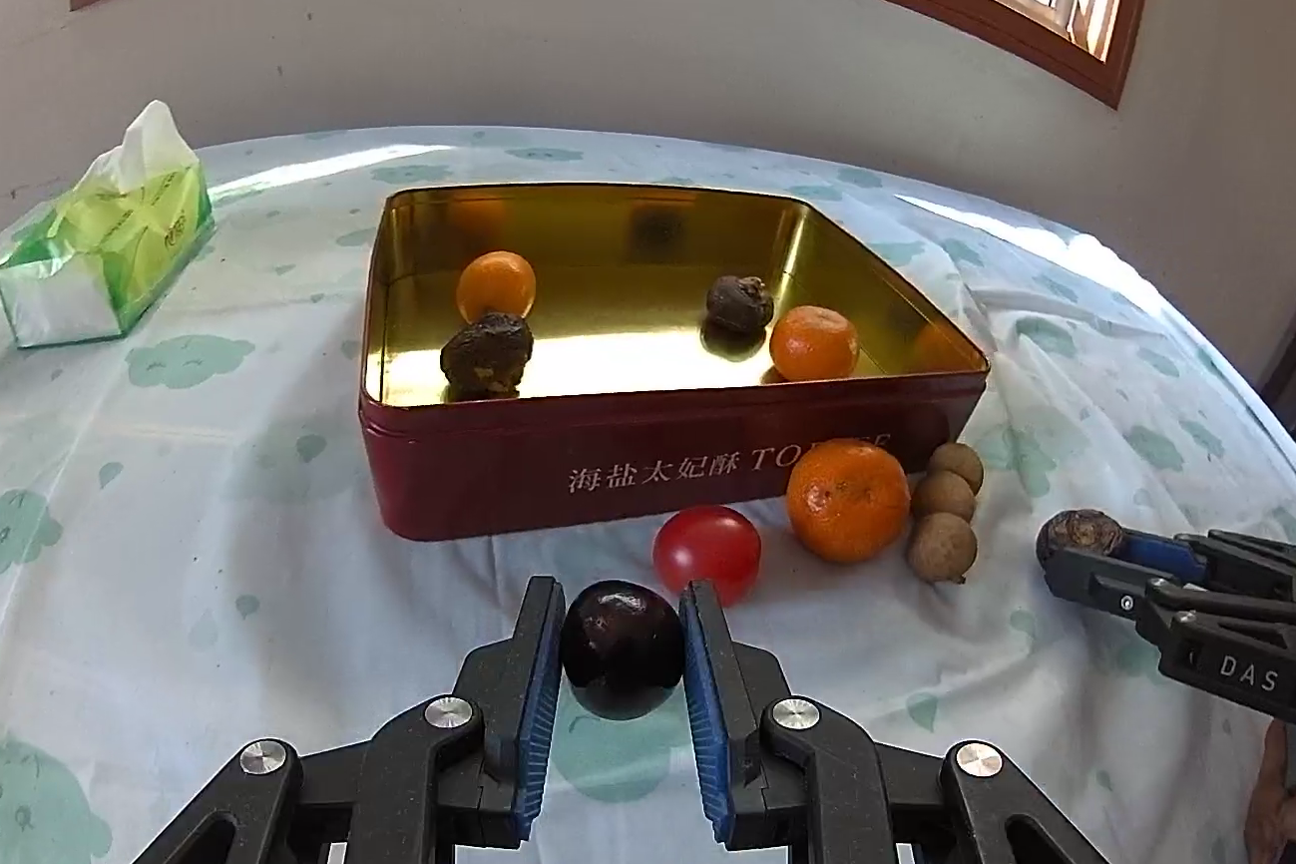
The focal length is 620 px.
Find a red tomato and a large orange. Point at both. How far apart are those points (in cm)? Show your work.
Red tomato: at (706, 552), depth ≈ 16.4 cm
Large orange: at (848, 500), depth ≈ 18.0 cm
Difference in the image plane ≈ 4.8 cm
Depth difference = 18.0 - 16.4 = 1.6 cm
Straight-line distance = √(difference in the image plane² + depth difference²) = √(4.8² + 1.6²) = 5.1 cm
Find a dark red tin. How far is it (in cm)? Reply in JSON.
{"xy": [517, 460], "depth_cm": 17.1}
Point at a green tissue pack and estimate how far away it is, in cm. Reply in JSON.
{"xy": [113, 250], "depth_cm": 22.0}
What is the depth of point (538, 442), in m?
0.168
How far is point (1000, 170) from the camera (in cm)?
72.8
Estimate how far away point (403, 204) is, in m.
0.270
